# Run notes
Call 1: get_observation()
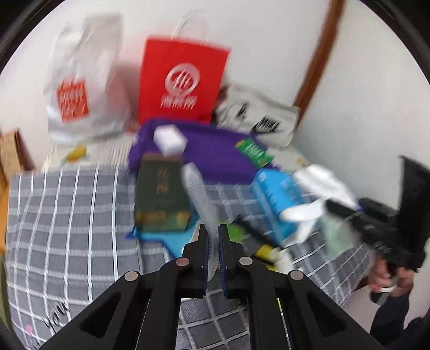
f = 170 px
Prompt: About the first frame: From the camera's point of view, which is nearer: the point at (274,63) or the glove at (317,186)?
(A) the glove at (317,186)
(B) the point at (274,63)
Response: A

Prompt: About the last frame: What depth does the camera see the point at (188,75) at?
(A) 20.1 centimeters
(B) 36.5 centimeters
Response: B

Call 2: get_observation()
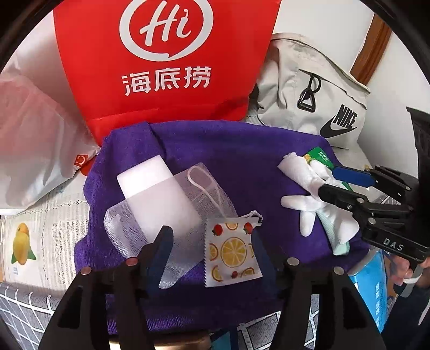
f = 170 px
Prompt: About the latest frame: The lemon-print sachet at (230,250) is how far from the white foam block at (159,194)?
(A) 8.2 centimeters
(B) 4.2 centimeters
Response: A

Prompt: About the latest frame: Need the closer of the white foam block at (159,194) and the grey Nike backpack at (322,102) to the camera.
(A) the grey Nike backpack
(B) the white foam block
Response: B

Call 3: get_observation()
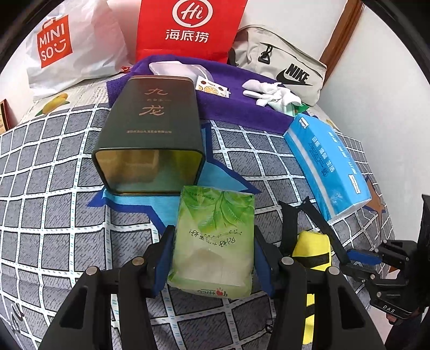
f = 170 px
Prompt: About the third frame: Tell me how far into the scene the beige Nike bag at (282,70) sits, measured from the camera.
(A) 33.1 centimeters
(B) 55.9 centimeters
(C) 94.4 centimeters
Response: A

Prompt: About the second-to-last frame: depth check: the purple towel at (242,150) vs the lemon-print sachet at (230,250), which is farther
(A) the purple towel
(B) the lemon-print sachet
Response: A

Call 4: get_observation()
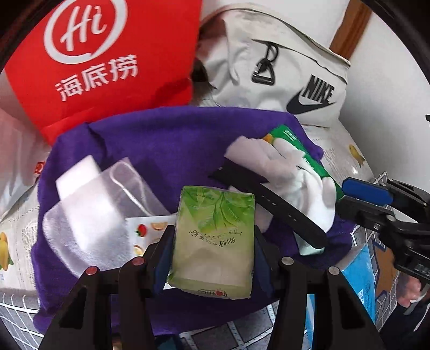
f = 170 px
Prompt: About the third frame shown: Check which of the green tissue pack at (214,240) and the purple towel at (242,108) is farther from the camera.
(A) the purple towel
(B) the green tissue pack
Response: A

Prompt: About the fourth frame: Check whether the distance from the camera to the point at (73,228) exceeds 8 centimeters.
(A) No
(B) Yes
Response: B

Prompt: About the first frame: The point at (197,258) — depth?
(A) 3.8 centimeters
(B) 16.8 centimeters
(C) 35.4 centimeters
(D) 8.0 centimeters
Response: D

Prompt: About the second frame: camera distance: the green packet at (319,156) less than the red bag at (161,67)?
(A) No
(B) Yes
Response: A

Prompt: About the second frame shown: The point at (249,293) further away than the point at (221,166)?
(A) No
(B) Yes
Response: A

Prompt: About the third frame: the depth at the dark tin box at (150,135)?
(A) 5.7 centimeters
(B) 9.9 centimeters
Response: B

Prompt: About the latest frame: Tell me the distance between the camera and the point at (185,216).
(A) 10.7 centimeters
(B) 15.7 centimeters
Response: A

